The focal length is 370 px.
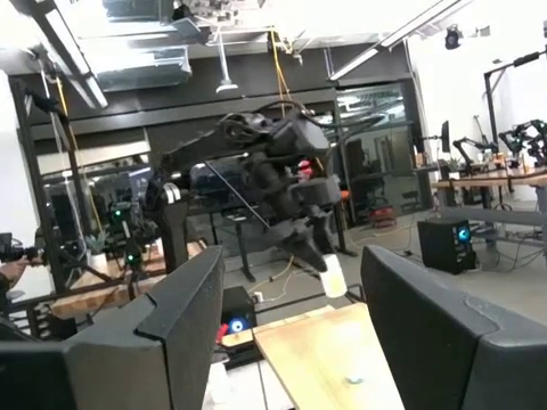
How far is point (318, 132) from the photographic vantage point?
20.56 inches

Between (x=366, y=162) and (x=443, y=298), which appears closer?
(x=443, y=298)

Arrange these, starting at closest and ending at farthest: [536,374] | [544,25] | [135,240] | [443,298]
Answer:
[536,374], [443,298], [135,240], [544,25]

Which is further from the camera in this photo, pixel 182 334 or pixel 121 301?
pixel 121 301

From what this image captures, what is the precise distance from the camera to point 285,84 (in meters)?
4.838

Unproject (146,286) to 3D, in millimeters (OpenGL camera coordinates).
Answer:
(-553, -354, -1606)

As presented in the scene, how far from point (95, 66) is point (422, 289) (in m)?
4.324

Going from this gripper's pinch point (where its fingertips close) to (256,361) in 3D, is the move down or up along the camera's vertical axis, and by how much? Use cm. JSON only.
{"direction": "down", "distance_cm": 31.7}

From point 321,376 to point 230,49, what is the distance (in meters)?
4.629

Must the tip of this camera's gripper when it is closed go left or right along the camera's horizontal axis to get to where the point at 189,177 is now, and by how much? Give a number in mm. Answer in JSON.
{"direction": "left", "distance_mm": 180}

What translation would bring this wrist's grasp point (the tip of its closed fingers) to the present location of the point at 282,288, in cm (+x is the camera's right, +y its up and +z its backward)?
(7.3, -80.5, -356.1)

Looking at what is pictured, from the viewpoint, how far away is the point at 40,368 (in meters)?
0.035

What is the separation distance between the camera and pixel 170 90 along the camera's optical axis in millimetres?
4560

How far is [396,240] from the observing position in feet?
14.951

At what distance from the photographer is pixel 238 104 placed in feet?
15.501

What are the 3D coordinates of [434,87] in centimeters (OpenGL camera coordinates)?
(212.7, 155.8, -491.5)

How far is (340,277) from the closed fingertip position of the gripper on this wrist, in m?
0.482

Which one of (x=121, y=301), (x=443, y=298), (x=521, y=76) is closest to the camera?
(x=443, y=298)

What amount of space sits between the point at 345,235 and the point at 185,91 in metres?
2.836

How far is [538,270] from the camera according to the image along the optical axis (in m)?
3.088

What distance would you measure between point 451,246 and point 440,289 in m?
3.666

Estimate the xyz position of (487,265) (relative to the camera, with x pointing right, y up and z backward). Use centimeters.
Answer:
(194.3, -55.5, -340.0)

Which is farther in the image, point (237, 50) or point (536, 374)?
point (237, 50)

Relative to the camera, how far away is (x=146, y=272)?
174.4cm

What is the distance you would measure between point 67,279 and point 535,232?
3695 mm

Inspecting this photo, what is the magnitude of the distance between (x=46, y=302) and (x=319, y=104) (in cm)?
406.3

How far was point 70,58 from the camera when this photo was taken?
2.687 metres
